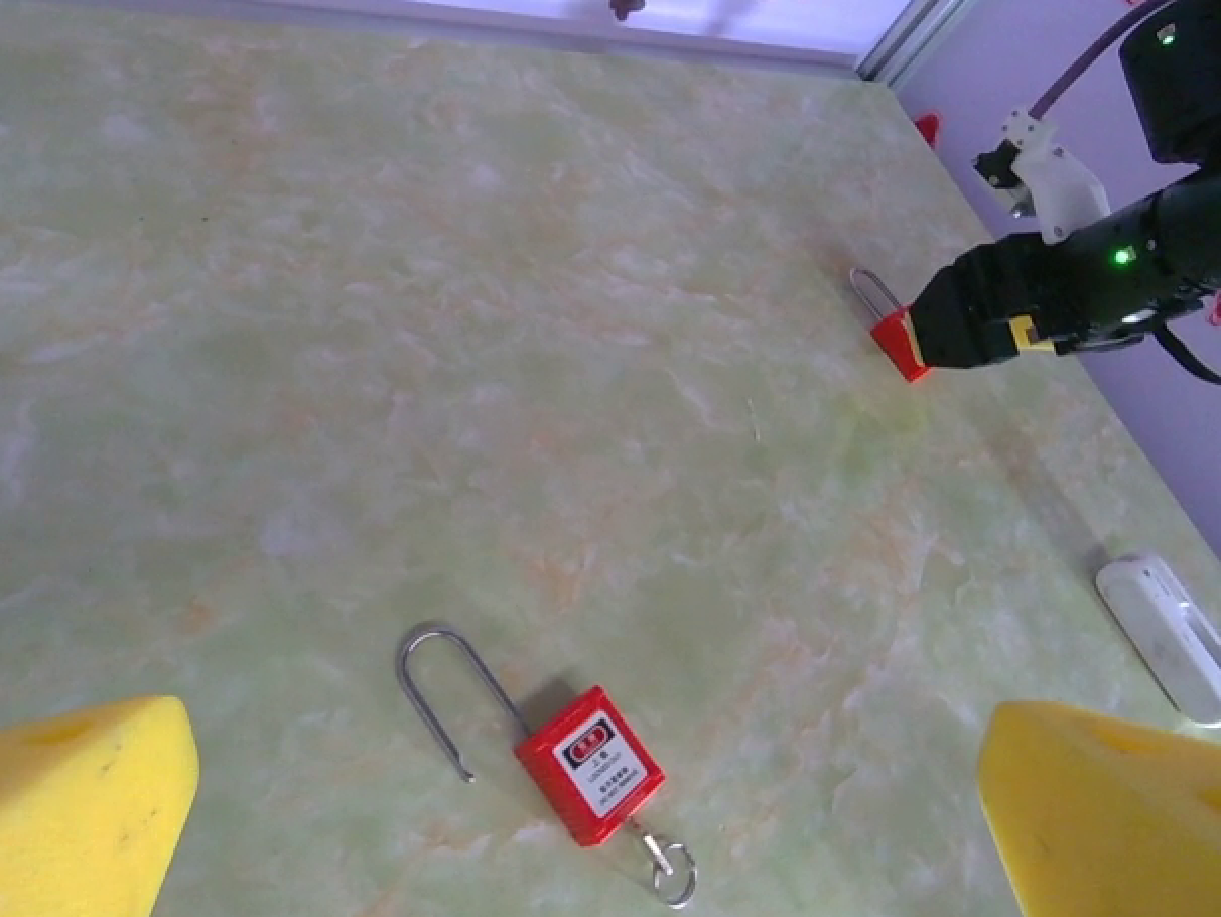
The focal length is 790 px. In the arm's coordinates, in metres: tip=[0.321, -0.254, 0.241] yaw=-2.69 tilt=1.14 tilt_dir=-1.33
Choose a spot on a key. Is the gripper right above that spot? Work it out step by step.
Key: at (669, 871)
Spot straight below the gripper: (319, 859)
Gap right in the image: about 0.135 m
Gap up in the image: about 0.002 m
Image right, in the arm's axes = (cos(yaw), sin(yaw)) = (cos(-2.69), sin(-2.69)) = (-0.900, -0.436)
Image up, in the arm's axes = (-sin(yaw), cos(yaw)) = (0.436, -0.900)
Move = gap right * image right + gap up * image up = 0.135 * (-0.900, -0.436) + 0.002 * (0.436, -0.900) = (-0.121, -0.061) m
Target = tip + move = (0.321, -0.254) + (-0.121, -0.061) = (0.200, -0.315) m
Length of the move = sqrt((-0.121)^2 + (-0.061)^2) = 0.136 m
Lined up (within 0.02 m)? 0.136 >= 0.02, so no
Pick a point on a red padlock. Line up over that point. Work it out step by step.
Red padlock: at (587, 762)
Spot straight below the gripper: (319, 859)
Gap right in the image: about 0.089 m
Gap up in the image: about 0.036 m
Image right, in the arm's axes = (cos(yaw), sin(yaw)) = (cos(-2.69), sin(-2.69)) = (-0.900, -0.436)
Image up, in the arm's axes = (-sin(yaw), cos(yaw)) = (0.436, -0.900)
Move = gap right * image right + gap up * image up = 0.089 * (-0.900, -0.436) + 0.036 * (0.436, -0.900) = (-0.064, -0.071) m
Target = tip + move = (0.321, -0.254) + (-0.064, -0.071) = (0.257, -0.325) m
Length of the move = sqrt((-0.064)^2 + (-0.071)^2) = 0.096 m
Lined up already (within 0.02 m)? 0.096 >= 0.02, so no
